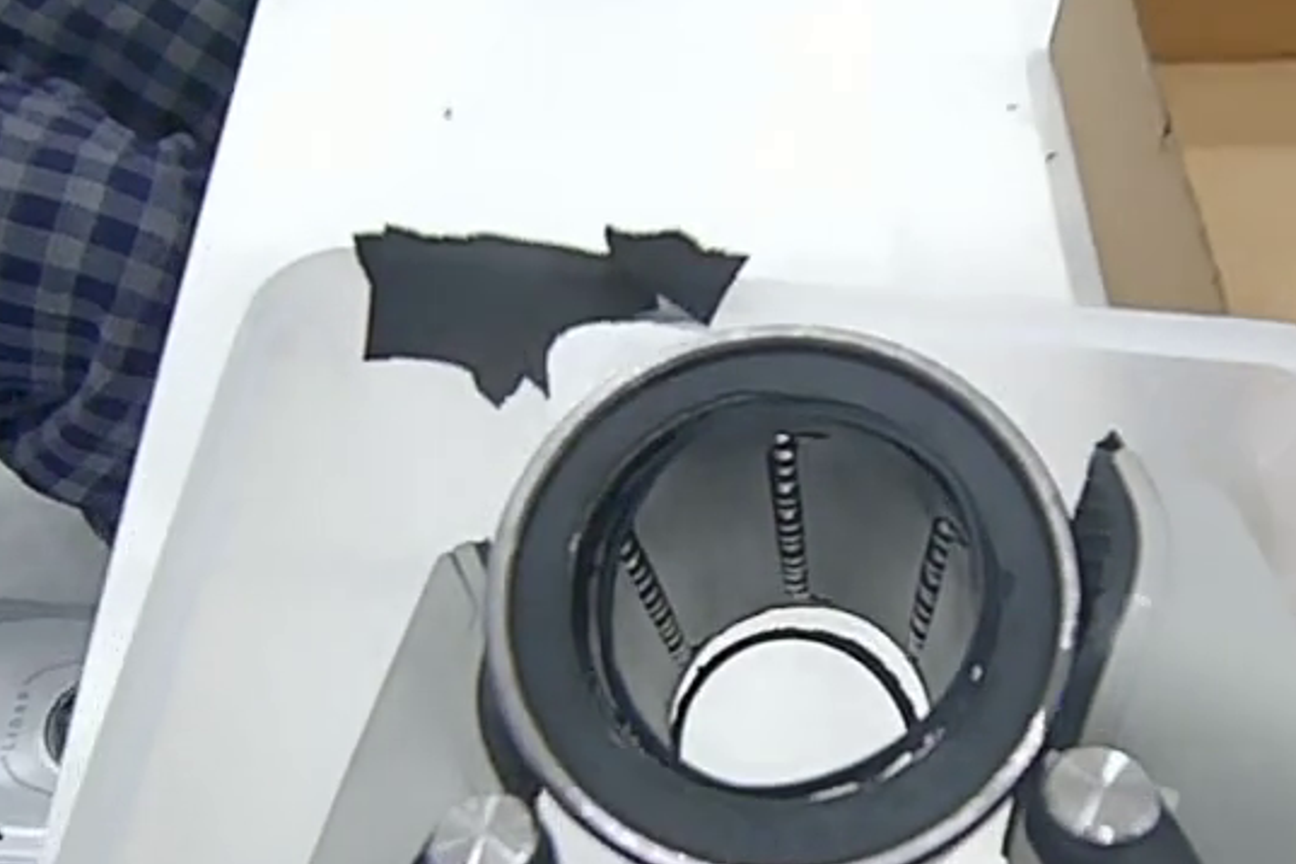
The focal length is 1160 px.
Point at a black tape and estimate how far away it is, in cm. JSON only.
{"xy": [534, 298], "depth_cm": 20.5}
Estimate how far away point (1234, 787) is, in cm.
9.7
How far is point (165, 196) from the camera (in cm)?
41.5
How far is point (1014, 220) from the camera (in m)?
0.343
